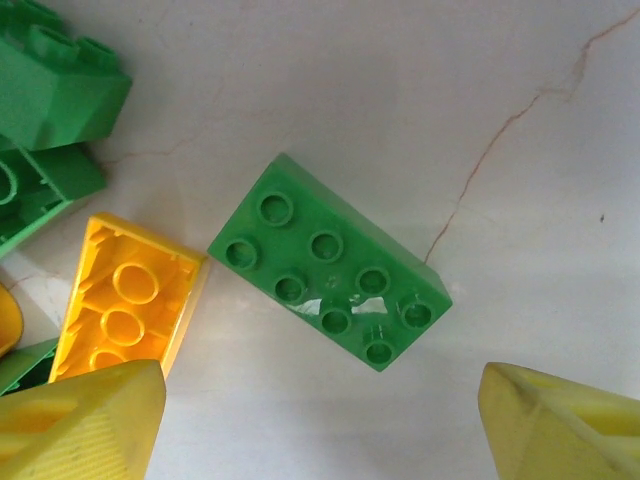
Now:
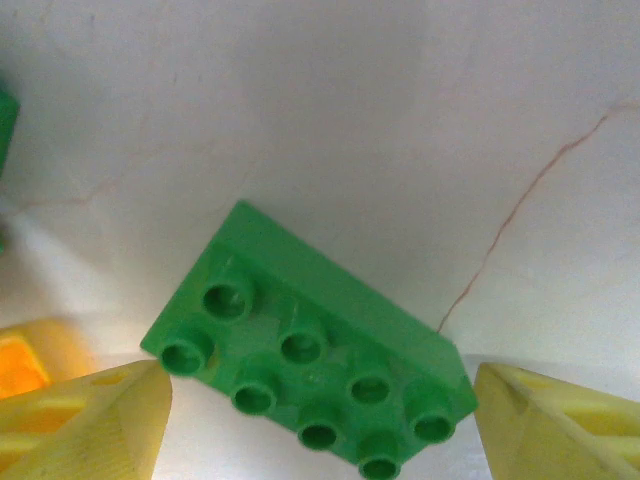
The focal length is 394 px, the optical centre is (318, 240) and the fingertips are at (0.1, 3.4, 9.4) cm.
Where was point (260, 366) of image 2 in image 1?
[293, 267]
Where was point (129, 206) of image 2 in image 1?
[200, 156]
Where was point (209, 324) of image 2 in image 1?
[260, 230]
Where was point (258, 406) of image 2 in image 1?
[290, 298]
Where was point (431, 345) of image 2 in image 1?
[418, 266]
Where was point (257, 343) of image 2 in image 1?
[291, 250]
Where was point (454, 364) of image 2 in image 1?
[437, 282]
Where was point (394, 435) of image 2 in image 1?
[390, 326]
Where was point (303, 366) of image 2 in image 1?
[325, 263]
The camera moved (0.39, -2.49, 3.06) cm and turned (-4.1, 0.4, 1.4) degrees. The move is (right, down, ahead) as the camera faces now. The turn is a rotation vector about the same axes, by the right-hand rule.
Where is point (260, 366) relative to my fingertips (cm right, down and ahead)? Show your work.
Match in image 1: (293, 267)
Lens distortion: small
Corrected for the turn = (293, 267) rotated by (4.1, -0.4, -1.4) degrees = (291, 239)
Disparity in y = 239 - 366 = -127 px
Pixels from centre = 239 - 240 = -1 px
Depth = (focal length * move down - pixels from centre * move ahead) / disparity = (394 * (-2.49) - (-1) * 3.06) / (-127) = (-981.06 - (-3.06)) / (-127) = -978 / (-127) = 7.7 cm
Right of the camera = (x - centre x) * depth / focal length = (260 - 318) * 7.7 / 394 = -1.1 cm
Down from the camera = (y - centre y) * depth / focal length = (366 - 240) * 7.7 / 394 = 2.5 cm
From the fingertips = (right, down, depth) - fingertips = (-1.1, 2.5, 7.7) - (0.1, 3.4, 9.4) = (-1.2, -0.9, -1.7) cm
If I closed now, would that point be between the fingertips? maybe
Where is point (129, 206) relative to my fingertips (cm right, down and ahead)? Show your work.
Match in image 1: (200, 156)
Lens distortion: small
Corrected for the turn = (200, 156) rotated by (4.1, -0.4, -1.4) degrees = (192, 129)
Disparity in y = 129 - 206 = -77 px
Pixels from centre = 129 - 240 = -111 px
Depth = (focal length * move down - pixels from centre * move ahead) / disparity = (394 * (-2.49) - (-111) * 3.06) / (-77) = (-981.06 - (-339.66)) / (-77) = -641.4 / (-77) = 8.3 cm
Right of the camera = (x - centre x) * depth / focal length = (129 - 318) * 8.3 / 394 = -4.0 cm
Down from the camera = (y - centre y) * depth / focal length = (206 - 240) * 8.3 / 394 = -0.7 cm
From the fingertips = (right, down, depth) - fingertips = (-4.0, -0.7, 8.3) - (0.1, 3.4, 9.4) = (-4.1, -4.1, -1.1) cm
If I closed now, would that point be between the fingertips? no
